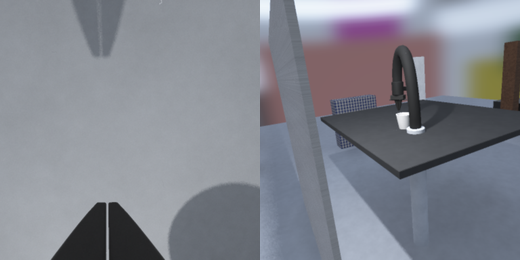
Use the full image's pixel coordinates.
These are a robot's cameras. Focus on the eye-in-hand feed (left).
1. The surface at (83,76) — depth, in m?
0.170 meters
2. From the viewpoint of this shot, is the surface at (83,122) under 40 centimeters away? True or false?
true
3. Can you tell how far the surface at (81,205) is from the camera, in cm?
19.3 centimeters
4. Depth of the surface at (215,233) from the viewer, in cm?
20.7 centimeters
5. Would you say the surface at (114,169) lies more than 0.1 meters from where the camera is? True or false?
true
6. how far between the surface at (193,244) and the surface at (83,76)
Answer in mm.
149 millimeters
